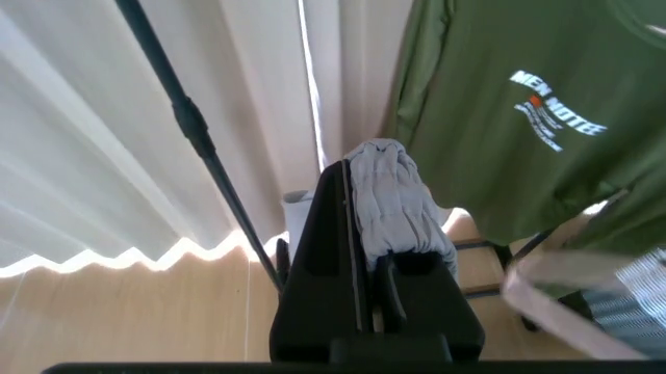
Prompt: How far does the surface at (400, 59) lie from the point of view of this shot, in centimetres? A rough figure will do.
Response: I'd say 60 centimetres.

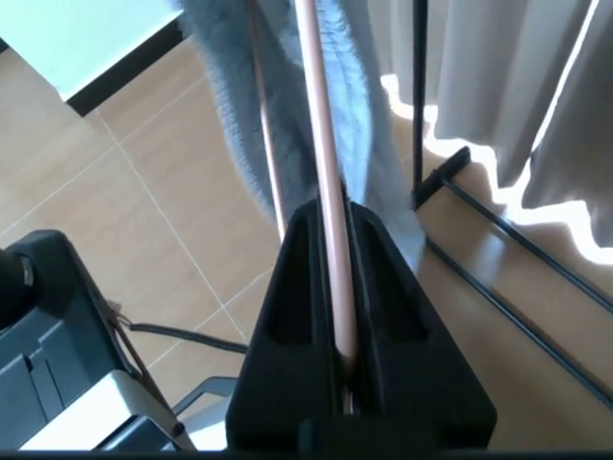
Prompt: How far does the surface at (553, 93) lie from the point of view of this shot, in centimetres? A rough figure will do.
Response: I'd say 76 centimetres.

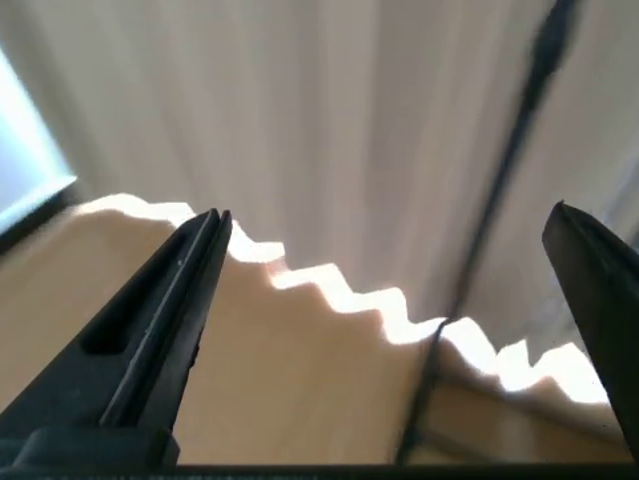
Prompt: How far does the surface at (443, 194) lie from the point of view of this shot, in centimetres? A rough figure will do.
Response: I'd say 83 centimetres.

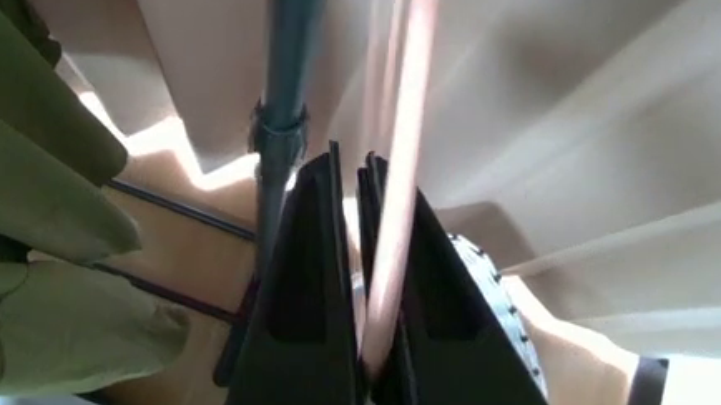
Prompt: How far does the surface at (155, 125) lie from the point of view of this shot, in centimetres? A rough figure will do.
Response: I'd say 106 centimetres.

